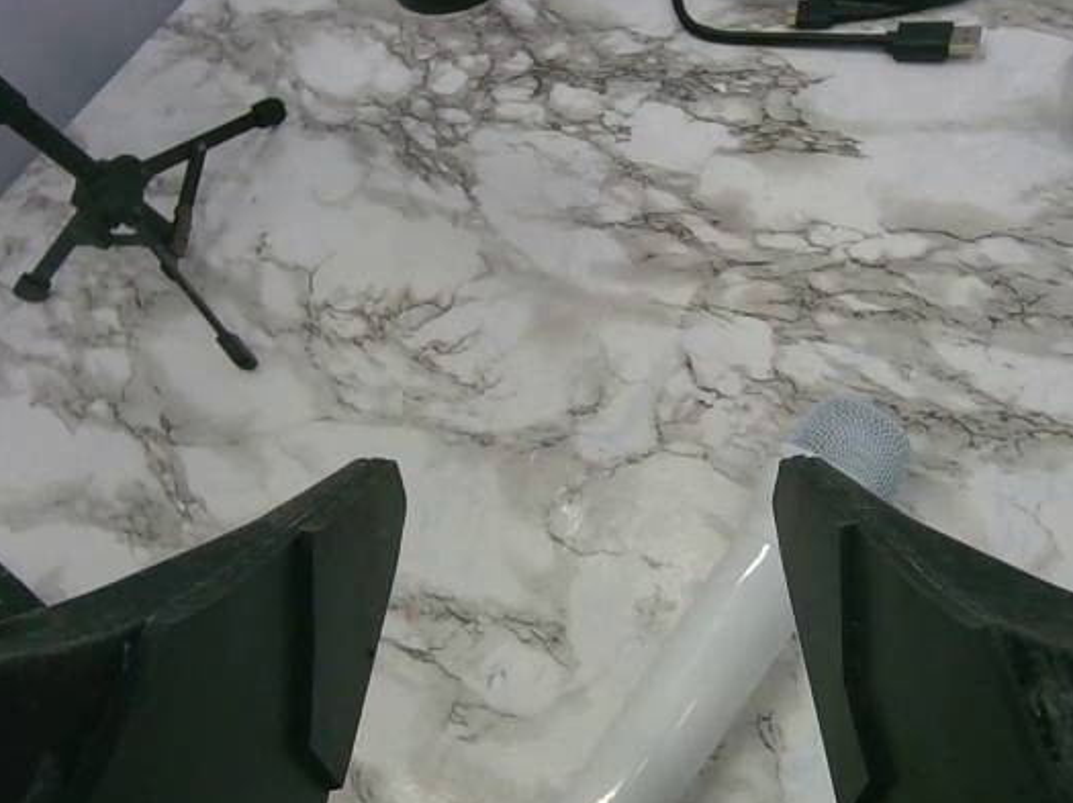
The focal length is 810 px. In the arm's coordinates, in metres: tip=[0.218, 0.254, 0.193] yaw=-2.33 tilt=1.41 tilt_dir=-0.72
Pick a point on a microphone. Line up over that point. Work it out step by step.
Microphone: pixel (726, 640)
Going straight down, the gripper lands at: (716, 644)
Gap right in the picture ~ 0.004 m
Gap up in the picture ~ 0.002 m
Picture right, in the arm's axes = (cos(yaw), sin(yaw)) = (cos(-2.33), sin(-2.33)) = (-0.688, -0.725)
Picture up, in the arm's axes = (-sin(yaw), cos(yaw)) = (0.725, -0.688)
Move = gap right * picture right + gap up * picture up = 0.004 * (-0.688, -0.725) + 0.002 * (0.725, -0.688) = (-0.001, -0.004) m
New position = tip + move = (0.218, 0.254) + (-0.001, -0.004) = (0.217, 0.250) m
Length of the move = sqrt((-0.001)**2 + (-0.004)**2) = 0.004 m
Lined up before the move (within 0.02 m)? 0.004 < 0.02, so yes
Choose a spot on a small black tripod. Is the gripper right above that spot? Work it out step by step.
Small black tripod: pixel (109, 201)
Going straight down, the gripper lands at: (716, 644)
Gap right in the picture ~ -0.300 m
Gap up in the picture ~ 0.239 m
Picture right, in the arm's axes = (cos(yaw), sin(yaw)) = (cos(-2.33), sin(-2.33)) = (-0.688, -0.725)
Picture up, in the arm's axes = (-sin(yaw), cos(yaw)) = (0.725, -0.688)
Move = gap right * picture right + gap up * picture up = -0.300 * (-0.688, -0.725) + 0.239 * (0.725, -0.688) = (0.380, 0.053) m
New position = tip + move = (0.218, 0.254) + (0.380, 0.053) = (0.598, 0.307) m
Length of the move = sqrt(0.380**2 + 0.053**2) = 0.384 m
Lined up (within 0.02 m)? 0.384 >= 0.02, so no
